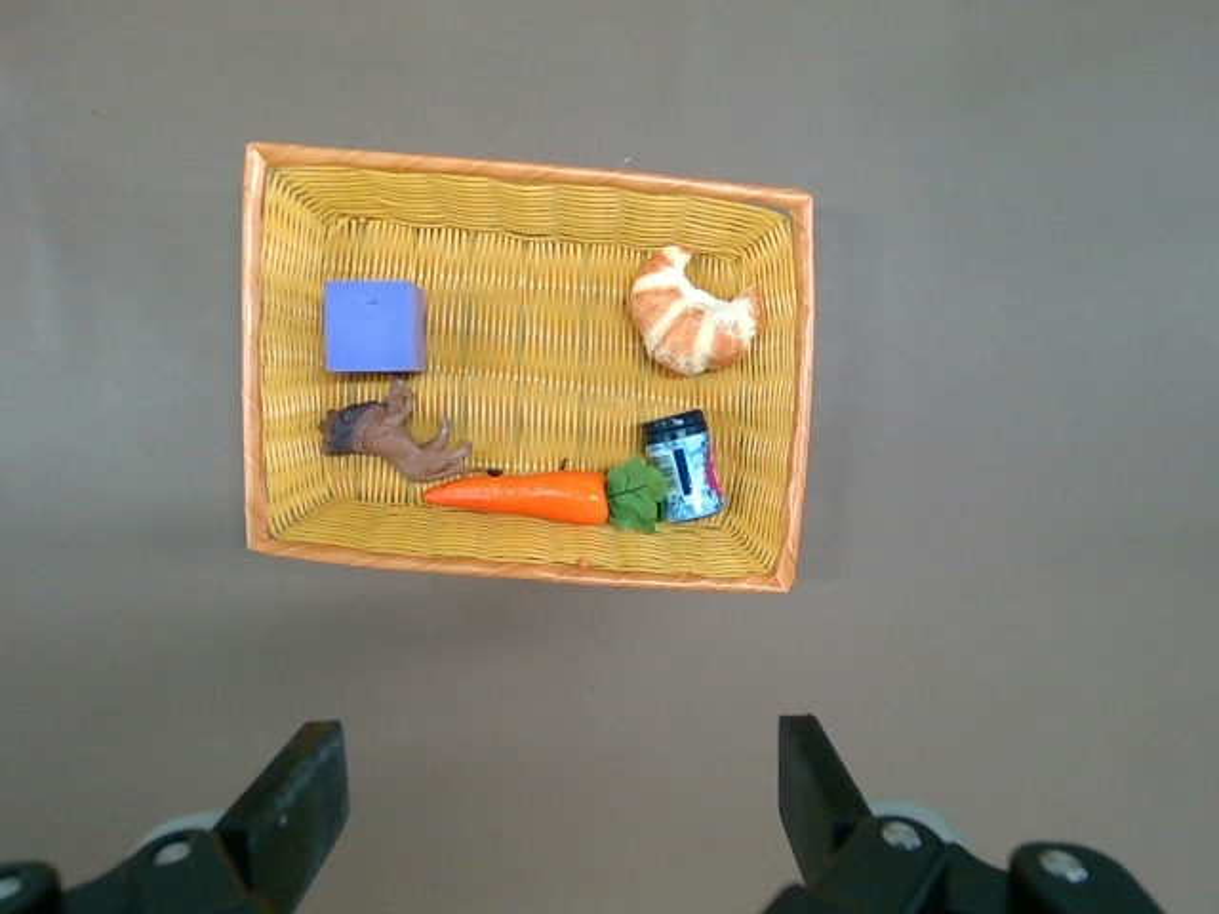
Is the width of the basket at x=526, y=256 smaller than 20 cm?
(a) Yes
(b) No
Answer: b
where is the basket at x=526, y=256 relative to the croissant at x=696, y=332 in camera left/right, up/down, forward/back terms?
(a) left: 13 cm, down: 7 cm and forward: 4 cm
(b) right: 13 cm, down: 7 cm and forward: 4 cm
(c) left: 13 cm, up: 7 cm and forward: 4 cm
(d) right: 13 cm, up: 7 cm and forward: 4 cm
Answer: c
